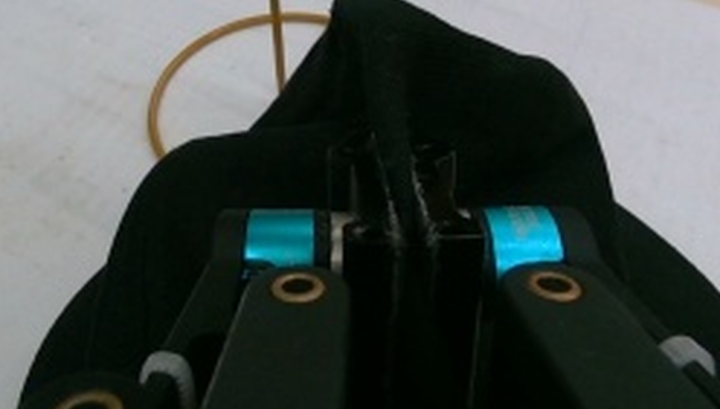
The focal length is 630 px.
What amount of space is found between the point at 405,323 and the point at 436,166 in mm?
28

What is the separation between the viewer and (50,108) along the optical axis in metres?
0.361

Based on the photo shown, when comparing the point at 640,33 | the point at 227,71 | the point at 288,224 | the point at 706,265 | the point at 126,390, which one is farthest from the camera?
the point at 640,33

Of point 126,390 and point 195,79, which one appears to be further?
point 195,79

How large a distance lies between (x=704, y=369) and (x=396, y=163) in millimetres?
51

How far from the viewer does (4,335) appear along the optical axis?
28.0 cm

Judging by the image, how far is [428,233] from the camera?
0.085m

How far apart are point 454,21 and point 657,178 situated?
159mm

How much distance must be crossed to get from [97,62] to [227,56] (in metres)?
0.083

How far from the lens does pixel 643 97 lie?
0.378m

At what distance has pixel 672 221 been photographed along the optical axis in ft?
1.075

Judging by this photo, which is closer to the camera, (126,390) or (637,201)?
(126,390)

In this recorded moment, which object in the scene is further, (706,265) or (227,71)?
(227,71)

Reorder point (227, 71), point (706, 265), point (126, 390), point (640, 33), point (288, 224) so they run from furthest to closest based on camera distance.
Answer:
point (640, 33) > point (227, 71) > point (706, 265) > point (288, 224) > point (126, 390)

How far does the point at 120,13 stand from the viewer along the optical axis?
414 mm

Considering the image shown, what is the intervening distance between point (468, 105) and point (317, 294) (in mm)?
105

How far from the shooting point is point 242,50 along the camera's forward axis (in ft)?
1.286

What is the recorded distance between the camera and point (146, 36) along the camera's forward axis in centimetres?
40.0

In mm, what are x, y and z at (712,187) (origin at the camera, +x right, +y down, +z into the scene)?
(184, -10, 341)

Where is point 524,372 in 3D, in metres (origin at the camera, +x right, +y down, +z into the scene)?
(0.017, 0.017, 0.067)

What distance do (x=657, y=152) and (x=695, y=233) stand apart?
5.2 cm

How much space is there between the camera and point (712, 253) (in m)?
0.318

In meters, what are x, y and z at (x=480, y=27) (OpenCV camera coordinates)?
(0.078, -0.116, 0.410)
